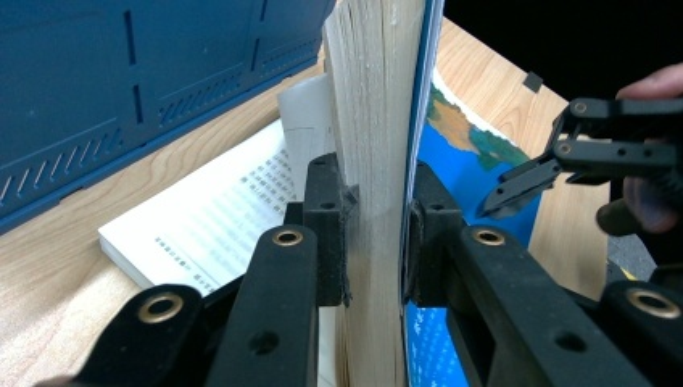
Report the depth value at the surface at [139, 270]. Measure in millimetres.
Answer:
150 mm
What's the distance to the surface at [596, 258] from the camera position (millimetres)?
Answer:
268 mm
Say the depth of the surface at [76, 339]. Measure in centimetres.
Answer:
13.9 cm
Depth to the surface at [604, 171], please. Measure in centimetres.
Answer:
16.6 cm
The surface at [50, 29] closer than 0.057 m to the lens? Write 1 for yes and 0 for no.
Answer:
0
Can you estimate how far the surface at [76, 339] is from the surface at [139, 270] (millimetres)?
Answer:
33 mm
